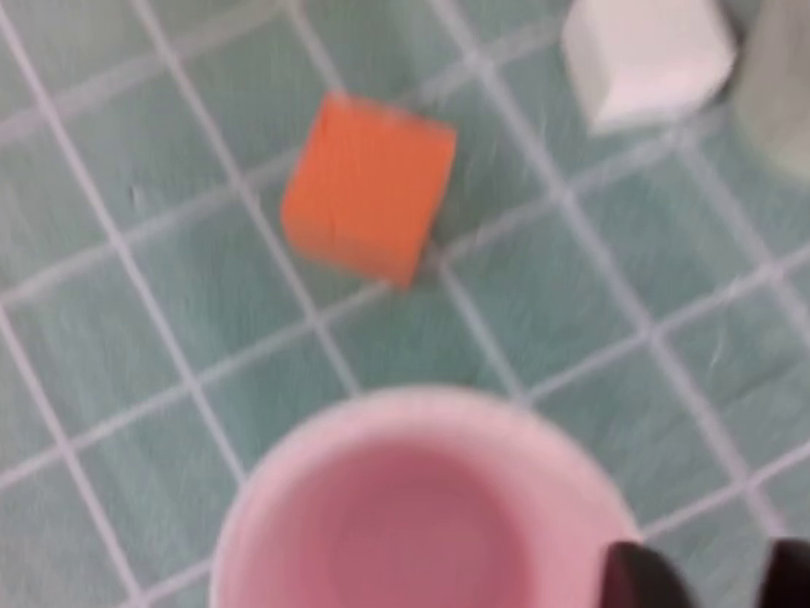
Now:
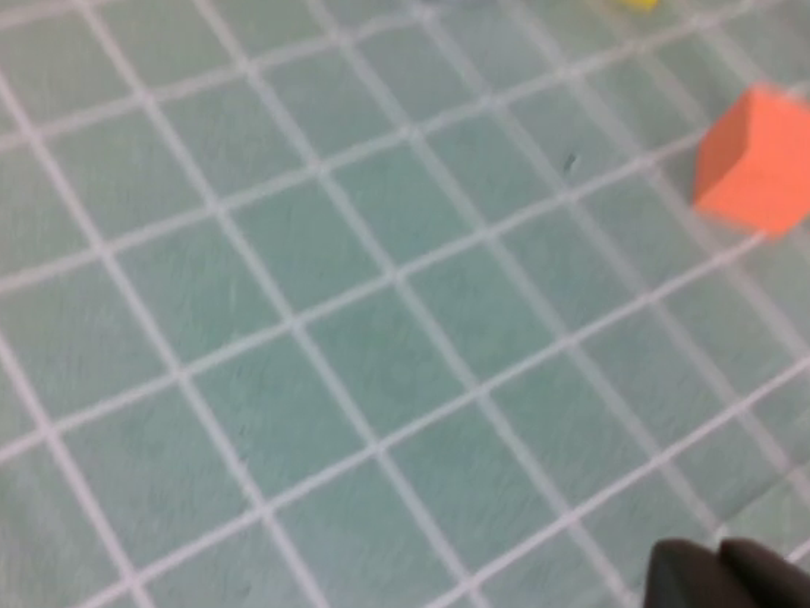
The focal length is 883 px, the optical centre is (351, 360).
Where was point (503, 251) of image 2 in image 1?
[14, 325]
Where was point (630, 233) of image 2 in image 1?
[196, 290]
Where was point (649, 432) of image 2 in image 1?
[140, 567]
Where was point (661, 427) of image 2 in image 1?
[158, 560]
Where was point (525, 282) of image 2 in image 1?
[33, 367]
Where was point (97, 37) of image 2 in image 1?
out of view
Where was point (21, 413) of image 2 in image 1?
out of view
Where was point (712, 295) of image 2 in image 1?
[287, 375]
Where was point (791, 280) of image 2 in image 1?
[412, 348]
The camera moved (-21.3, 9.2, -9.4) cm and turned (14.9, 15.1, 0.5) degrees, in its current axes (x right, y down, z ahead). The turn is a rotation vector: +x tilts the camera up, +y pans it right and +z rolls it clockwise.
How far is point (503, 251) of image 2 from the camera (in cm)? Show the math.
In image 1: (14, 325)
Lens distortion: small
Without the rotation = (14, 325) rotated by (-14.9, -15.1, -0.5) degrees = (-305, 577)
Disparity in x = -305 - 503 = -808 px
Pixels from centre = -305 - 351 = -656 px
Depth = (focal length · move right - pixels from centre · move ahead) / disparity = (883 · (-21.3) - (-656) · (-9.4)) / (-808) = (-18807.9 - 6166.4) / (-808) = -24974.3 / (-808) = 30.9 cm
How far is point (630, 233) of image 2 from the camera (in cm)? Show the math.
In image 1: (196, 290)
Lens distortion: small
Without the rotation = (196, 290) rotated by (-14.9, -15.1, -0.5) degrees = (-67, 530)
Disparity in x = -67 - 630 = -697 px
Pixels from centre = -67 - 351 = -418 px
Depth = (focal length · move right - pixels from centre · move ahead) / disparity = (883 · (-21.3) - (-418) · (-9.4)) / (-697) = (-18807.9 - 3929.2) / (-697) = -22737.1 / (-697) = 32.6 cm
